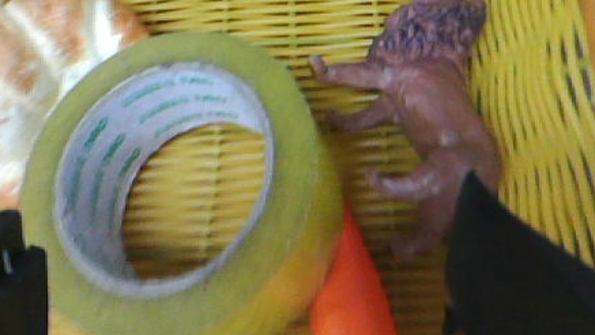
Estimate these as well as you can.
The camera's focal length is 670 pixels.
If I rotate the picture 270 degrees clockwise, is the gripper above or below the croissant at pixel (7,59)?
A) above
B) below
A)
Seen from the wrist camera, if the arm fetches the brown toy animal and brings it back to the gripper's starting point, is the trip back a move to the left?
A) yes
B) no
A)
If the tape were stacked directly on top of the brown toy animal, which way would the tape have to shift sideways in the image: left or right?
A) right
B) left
A)
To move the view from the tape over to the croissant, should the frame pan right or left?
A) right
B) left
B)
